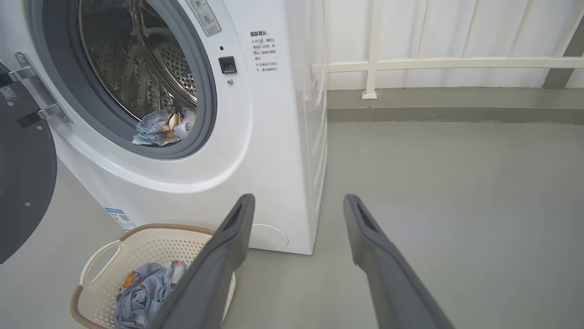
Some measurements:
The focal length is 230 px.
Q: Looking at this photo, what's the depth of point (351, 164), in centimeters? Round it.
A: 81
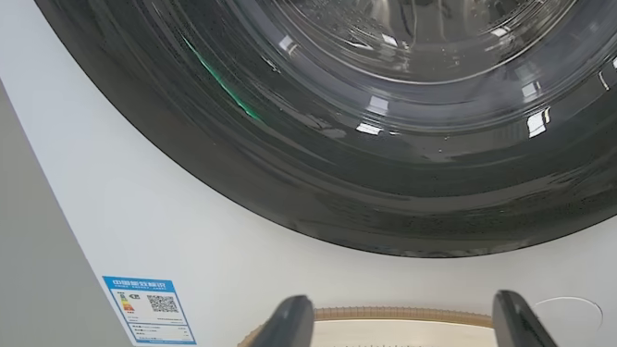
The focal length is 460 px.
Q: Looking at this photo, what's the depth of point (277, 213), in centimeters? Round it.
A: 35
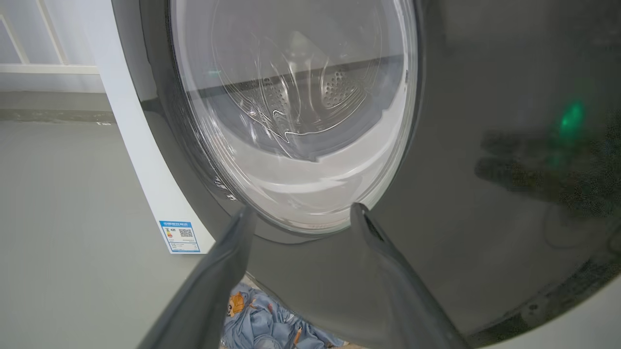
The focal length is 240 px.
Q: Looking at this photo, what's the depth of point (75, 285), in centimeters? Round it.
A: 48
